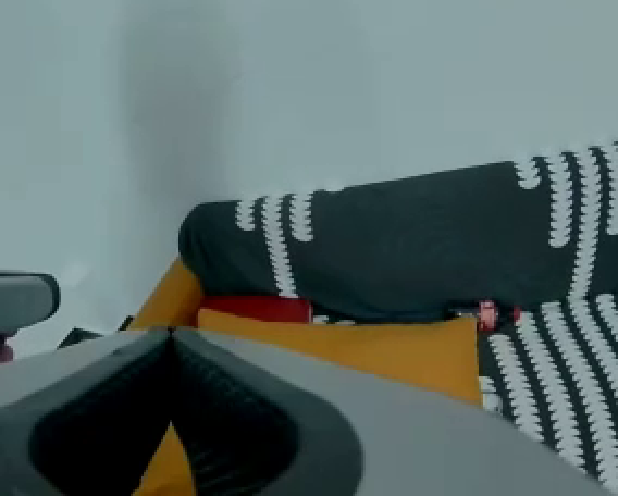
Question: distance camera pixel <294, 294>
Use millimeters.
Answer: 819 millimeters

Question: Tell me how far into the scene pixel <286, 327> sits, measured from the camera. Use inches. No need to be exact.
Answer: 25 inches

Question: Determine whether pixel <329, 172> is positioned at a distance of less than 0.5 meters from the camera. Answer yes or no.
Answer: no

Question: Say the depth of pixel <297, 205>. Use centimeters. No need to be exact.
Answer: 75 centimeters

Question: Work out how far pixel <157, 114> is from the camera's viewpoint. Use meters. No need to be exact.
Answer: 0.66 meters

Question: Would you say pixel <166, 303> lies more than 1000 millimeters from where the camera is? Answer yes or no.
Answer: no

